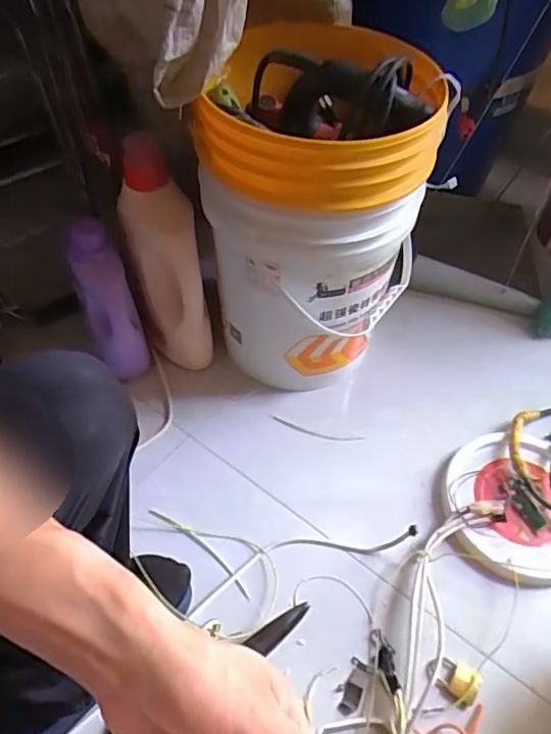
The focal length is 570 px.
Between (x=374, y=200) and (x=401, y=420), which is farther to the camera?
(x=401, y=420)

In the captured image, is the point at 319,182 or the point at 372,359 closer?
the point at 319,182

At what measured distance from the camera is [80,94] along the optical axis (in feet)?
3.310

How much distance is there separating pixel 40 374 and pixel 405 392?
2.270 ft

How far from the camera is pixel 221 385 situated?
975mm

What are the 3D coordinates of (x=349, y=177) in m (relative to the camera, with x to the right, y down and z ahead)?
(0.081, -0.206, 0.620)

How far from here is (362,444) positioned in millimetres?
914

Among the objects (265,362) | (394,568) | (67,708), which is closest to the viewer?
(67,708)

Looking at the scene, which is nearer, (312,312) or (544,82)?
(312,312)

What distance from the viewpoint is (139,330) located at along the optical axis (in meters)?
0.913

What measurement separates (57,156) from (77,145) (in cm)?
4.1

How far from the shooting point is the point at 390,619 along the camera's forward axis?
738 millimetres

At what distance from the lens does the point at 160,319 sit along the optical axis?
91.4 cm

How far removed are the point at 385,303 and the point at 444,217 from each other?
403 mm

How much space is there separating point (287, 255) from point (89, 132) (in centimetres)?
39.3

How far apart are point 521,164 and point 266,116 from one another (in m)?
0.656

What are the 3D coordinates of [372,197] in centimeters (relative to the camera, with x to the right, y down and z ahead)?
(11.2, -19.5, 65.3)

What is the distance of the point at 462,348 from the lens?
3.292ft

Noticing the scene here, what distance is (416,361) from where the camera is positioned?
38.71 inches

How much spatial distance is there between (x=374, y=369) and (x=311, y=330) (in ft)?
0.669

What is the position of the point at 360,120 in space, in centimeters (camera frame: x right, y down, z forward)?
(10.3, -29.8, 68.8)

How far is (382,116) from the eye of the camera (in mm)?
673

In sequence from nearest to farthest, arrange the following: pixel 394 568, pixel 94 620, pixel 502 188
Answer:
1. pixel 94 620
2. pixel 394 568
3. pixel 502 188
